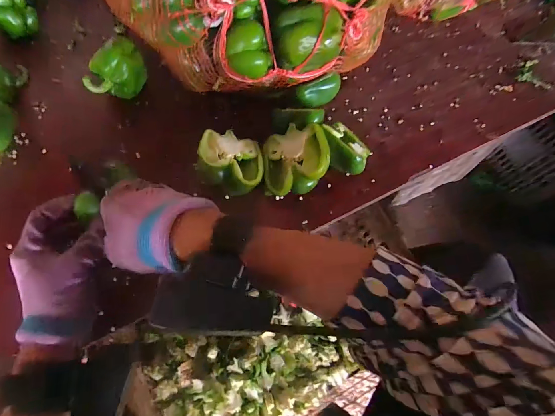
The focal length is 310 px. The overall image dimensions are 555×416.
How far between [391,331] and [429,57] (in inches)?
21.89

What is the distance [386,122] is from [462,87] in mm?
170

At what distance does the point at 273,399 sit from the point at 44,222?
50.9 cm

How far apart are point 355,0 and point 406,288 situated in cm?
39.1

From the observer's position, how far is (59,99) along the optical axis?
0.439 metres

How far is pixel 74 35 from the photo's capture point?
1.695 ft

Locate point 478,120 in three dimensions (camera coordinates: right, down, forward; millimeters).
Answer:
(303, -134, 506)

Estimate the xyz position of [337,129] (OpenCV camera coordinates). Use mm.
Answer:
(75, -100, 408)

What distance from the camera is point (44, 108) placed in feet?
1.395

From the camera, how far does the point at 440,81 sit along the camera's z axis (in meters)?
0.543

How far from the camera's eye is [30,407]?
0.700 feet

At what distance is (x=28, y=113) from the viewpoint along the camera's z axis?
0.415 m

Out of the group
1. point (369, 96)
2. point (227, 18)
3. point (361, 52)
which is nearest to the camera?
point (227, 18)

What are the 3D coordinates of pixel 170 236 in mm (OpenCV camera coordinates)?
(-72, 19, 204)

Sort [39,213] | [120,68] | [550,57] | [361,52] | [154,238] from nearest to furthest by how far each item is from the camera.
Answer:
[154,238]
[39,213]
[120,68]
[361,52]
[550,57]

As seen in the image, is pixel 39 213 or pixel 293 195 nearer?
pixel 39 213

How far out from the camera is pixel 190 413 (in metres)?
0.577

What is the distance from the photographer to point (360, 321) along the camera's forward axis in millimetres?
196

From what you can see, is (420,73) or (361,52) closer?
(361,52)

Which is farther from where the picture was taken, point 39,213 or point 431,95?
point 431,95

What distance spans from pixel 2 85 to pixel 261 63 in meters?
0.373

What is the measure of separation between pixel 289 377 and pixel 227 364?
123 mm

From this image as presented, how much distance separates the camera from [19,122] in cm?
40.2
